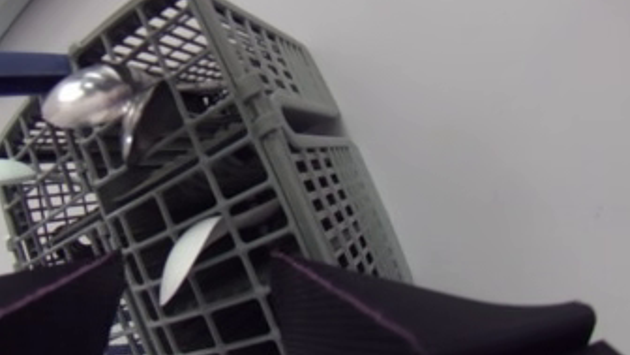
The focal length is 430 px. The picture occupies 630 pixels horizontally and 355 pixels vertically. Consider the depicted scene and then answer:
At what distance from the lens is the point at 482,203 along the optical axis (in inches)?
8.45

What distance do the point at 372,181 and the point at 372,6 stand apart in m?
0.096

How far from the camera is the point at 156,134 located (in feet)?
0.467

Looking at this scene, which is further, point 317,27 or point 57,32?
point 57,32

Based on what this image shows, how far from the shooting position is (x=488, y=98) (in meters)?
0.209

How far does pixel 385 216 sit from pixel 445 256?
41 mm

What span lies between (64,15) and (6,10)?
0.069m

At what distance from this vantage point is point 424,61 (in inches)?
8.58

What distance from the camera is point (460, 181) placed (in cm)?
21.8

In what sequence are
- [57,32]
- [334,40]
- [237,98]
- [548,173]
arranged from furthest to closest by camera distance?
[57,32] → [334,40] → [548,173] → [237,98]

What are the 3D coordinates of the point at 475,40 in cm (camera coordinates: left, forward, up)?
(-8.9, 20.8, 6.9)

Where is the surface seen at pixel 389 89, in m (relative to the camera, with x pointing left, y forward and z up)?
(-0.041, 0.226, 0.046)

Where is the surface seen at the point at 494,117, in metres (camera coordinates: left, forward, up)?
(-0.096, 0.209, 0.029)

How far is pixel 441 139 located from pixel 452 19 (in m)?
0.064

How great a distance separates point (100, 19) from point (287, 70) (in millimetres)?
199

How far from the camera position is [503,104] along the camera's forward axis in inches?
8.15

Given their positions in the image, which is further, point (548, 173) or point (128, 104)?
point (548, 173)

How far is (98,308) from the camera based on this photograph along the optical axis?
8.2 cm

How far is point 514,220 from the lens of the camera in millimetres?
210

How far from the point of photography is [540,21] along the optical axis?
0.195 meters

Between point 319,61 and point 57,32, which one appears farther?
point 57,32

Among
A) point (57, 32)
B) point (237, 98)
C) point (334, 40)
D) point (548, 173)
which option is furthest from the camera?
point (57, 32)

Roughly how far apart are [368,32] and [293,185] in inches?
5.37
